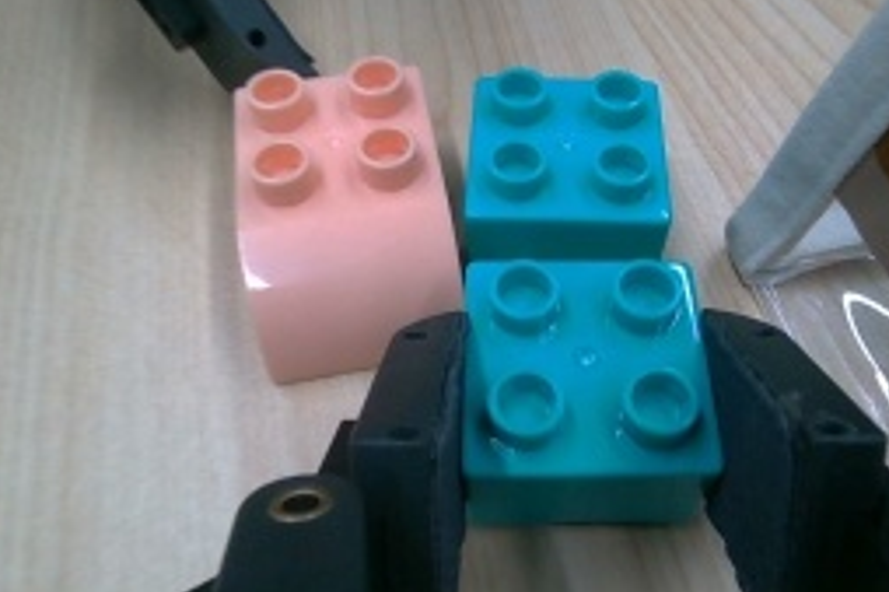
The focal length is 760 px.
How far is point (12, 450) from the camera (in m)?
0.113
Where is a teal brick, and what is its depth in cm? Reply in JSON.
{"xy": [586, 401], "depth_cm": 8.4}
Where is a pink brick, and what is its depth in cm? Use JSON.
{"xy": [341, 215], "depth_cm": 11.1}
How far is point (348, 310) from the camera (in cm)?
11.3
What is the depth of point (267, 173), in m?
0.117
